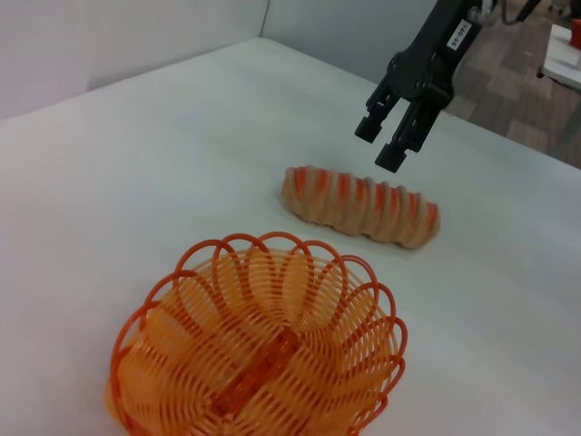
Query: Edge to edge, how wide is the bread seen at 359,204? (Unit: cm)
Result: about 5.2 centimetres
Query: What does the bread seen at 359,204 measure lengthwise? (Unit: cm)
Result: about 13.6 centimetres
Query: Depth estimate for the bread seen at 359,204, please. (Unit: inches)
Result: about 17.6 inches
